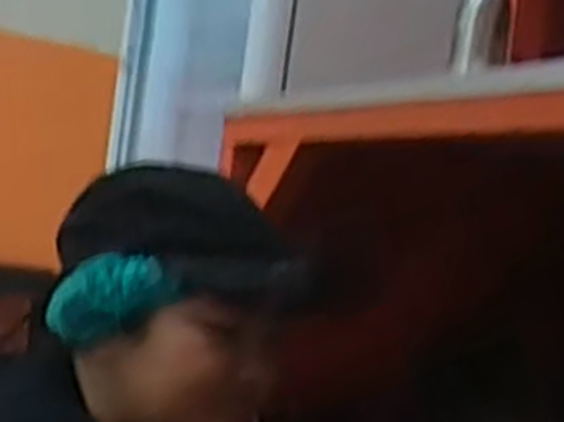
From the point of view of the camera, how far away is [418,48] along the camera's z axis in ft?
4.590

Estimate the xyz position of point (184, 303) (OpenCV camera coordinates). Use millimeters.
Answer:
(-74, 70, 808)

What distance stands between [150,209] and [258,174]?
1.423 ft

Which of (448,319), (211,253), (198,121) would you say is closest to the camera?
(211,253)

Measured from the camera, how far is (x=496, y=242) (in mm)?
1363

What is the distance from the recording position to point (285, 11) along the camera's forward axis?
156.4cm

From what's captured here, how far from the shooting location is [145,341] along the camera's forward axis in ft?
2.680

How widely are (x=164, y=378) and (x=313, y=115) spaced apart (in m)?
0.434

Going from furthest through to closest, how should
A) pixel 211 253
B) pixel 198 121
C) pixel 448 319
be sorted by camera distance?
pixel 198 121, pixel 448 319, pixel 211 253

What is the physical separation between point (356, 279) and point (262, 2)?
441 millimetres

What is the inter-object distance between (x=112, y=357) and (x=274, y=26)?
84.0cm

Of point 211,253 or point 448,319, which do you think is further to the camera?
point 448,319

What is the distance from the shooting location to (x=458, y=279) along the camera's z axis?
1395 millimetres

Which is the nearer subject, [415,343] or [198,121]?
[415,343]

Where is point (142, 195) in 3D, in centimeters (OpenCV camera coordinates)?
(-10.8, -1.2, 82.7)

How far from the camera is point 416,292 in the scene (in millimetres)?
1410

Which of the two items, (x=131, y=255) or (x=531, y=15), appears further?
(x=531, y=15)

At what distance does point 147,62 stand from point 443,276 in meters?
0.855

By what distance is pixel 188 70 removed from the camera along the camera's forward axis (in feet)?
6.444

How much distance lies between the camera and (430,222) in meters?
1.389

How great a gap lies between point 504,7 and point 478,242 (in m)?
0.294

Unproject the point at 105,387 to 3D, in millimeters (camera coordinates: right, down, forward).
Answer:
(-140, 141, 840)

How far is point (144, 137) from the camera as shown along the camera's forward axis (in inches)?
80.23
